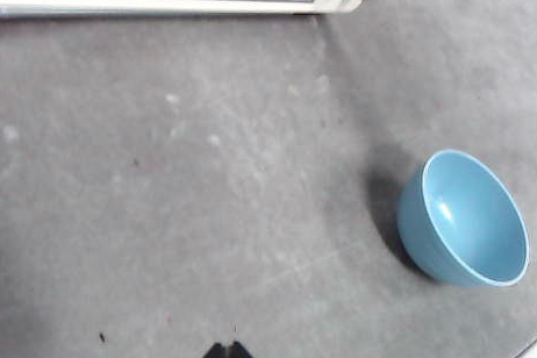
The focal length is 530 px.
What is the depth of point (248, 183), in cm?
40.9
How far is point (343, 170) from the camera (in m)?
0.47
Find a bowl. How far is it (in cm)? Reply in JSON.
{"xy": [464, 217], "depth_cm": 49.6}
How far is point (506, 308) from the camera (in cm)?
50.0
